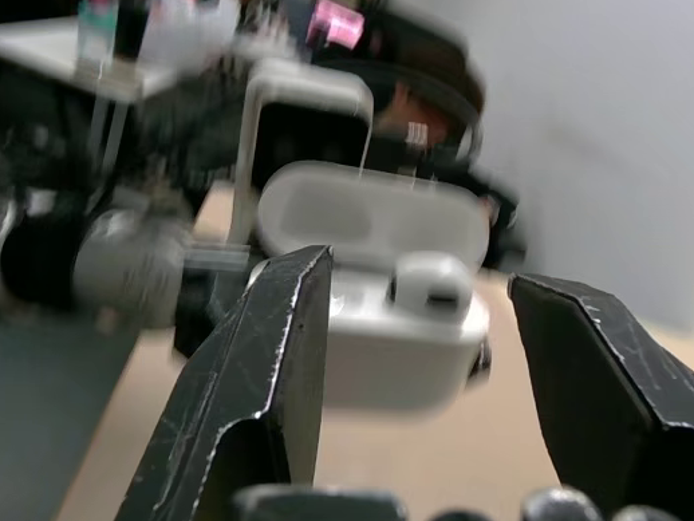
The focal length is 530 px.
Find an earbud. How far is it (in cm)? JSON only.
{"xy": [432, 287], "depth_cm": 12.7}
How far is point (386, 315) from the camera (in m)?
0.128
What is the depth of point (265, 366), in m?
0.061
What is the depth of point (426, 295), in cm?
12.8
